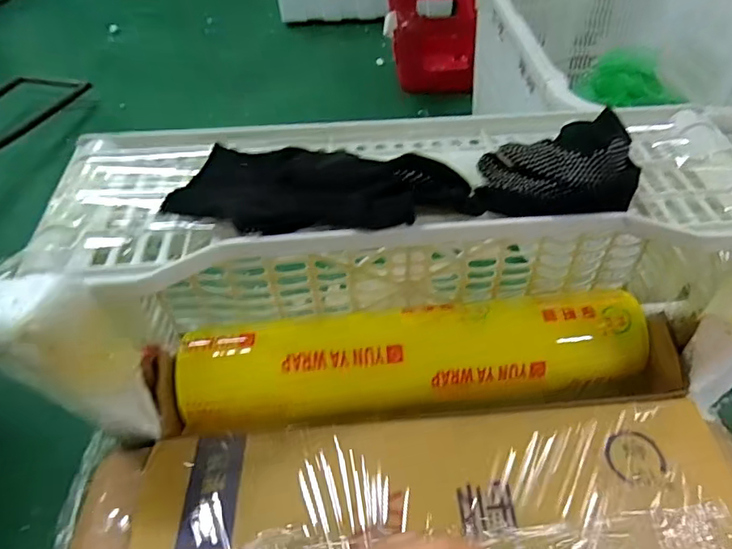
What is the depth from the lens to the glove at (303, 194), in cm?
33.8
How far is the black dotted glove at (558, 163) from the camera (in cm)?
35.0
